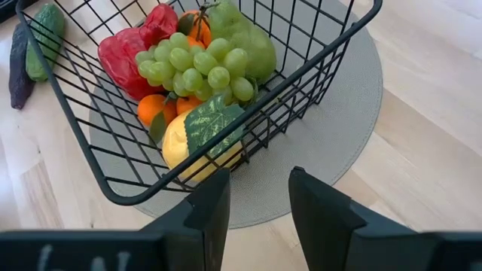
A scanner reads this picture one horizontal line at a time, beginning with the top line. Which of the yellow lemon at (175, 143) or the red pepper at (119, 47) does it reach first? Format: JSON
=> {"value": "the red pepper"}
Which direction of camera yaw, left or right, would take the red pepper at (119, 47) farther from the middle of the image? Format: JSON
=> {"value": "right"}
